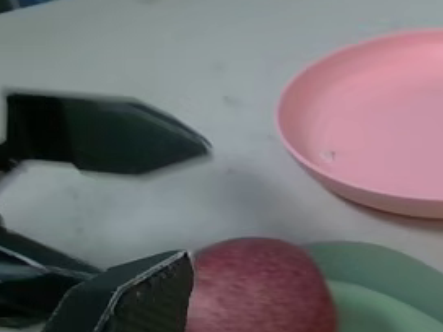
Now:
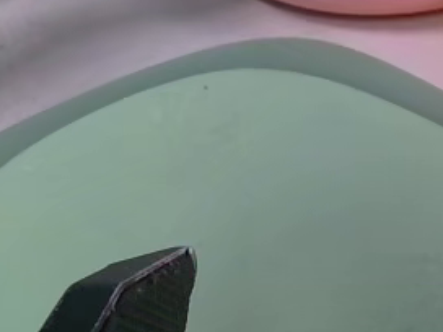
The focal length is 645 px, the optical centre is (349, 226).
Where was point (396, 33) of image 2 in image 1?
out of view
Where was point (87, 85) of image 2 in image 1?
hidden
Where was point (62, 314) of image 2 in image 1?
on the gripper
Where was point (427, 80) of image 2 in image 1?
out of view
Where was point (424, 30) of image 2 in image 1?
out of view
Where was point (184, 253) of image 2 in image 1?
on the gripper
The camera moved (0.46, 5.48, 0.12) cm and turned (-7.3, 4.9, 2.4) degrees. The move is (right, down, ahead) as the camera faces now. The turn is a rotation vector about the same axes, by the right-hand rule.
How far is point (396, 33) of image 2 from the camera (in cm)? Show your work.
Same point in image 1: out of view, so can't triangulate
Depth ≈ 28.5 cm
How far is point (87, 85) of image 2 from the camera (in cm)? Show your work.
Same point in image 1: hidden, so can't triangulate
Depth ≈ 27.7 cm
